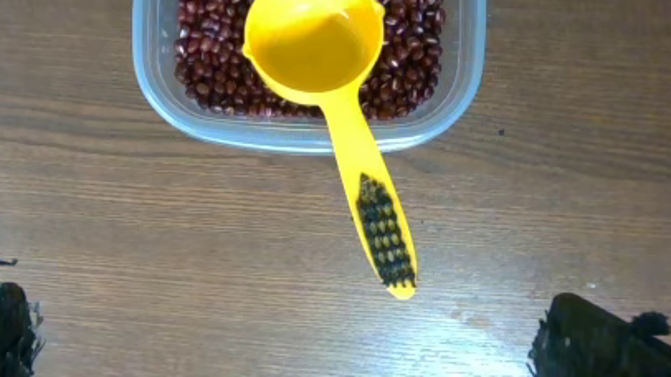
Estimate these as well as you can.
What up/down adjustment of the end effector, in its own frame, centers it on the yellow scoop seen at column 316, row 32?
up by 2 millimeters
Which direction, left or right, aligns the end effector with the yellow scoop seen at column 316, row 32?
right
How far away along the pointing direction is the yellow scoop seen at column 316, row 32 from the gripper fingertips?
approx. 182 millimeters
